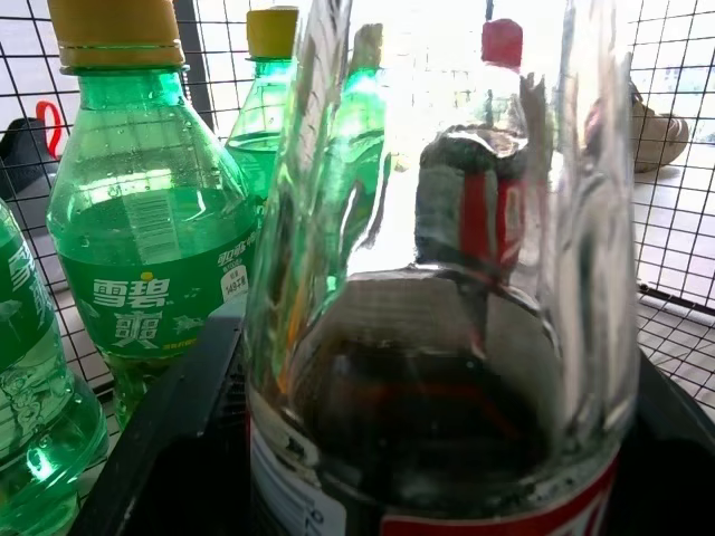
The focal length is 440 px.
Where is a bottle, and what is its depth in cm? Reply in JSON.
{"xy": [152, 226], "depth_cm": 11.7}
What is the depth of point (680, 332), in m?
0.25
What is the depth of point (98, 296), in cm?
12.0
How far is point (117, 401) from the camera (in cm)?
14.8
